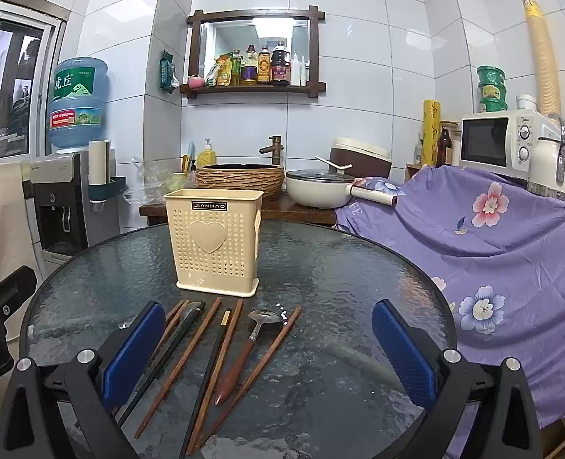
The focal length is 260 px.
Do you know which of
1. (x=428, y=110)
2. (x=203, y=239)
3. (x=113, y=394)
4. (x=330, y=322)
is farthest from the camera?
(x=428, y=110)

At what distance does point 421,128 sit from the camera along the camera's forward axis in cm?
126.9

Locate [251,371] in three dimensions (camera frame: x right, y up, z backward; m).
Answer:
(-0.032, -0.154, -0.247)

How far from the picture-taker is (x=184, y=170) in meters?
1.293

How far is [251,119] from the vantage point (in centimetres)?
128.4

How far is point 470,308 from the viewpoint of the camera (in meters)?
0.520

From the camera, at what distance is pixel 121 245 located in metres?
0.550

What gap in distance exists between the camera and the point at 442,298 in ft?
1.261

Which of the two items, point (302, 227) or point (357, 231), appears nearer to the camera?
point (302, 227)

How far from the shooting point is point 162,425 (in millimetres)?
161

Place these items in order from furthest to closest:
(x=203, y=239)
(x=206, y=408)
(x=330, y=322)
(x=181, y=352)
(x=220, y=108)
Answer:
1. (x=220, y=108)
2. (x=203, y=239)
3. (x=330, y=322)
4. (x=181, y=352)
5. (x=206, y=408)

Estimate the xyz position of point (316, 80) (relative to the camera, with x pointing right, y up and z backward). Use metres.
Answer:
(0.188, 0.781, -1.178)

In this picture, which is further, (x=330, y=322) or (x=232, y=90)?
(x=232, y=90)

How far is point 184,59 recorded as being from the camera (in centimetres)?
115.7

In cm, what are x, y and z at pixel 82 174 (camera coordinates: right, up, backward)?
(-74.8, 20.7, -73.0)

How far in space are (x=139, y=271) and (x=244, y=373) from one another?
0.317m

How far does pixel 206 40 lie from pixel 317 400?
1638 mm

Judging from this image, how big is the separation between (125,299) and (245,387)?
0.252 m

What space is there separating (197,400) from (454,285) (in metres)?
0.716

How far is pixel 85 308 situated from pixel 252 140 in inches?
46.97

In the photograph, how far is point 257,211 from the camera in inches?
14.33

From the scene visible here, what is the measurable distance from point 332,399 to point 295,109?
1.329 metres

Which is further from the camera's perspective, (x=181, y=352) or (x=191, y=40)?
(x=191, y=40)
